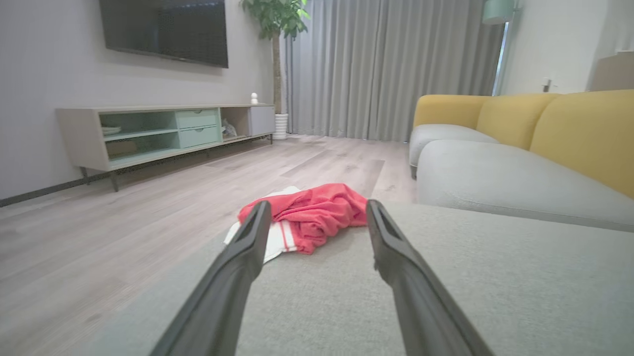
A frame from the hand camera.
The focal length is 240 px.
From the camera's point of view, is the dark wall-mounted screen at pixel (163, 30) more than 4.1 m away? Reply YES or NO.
NO
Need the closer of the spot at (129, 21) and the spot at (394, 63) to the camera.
spot at (129, 21)
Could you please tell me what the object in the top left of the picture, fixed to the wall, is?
A flat-screen TV
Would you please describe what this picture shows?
A gripper's two dark fingers reach over a grey surface towards a crumpled red and white cloth, in a living room with a yellow and grey sofa, a low cabinet, a plant and grey curtains.
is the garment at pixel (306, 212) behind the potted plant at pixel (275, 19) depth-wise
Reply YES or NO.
NO
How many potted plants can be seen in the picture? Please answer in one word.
One
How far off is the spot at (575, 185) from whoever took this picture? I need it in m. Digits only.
0.69
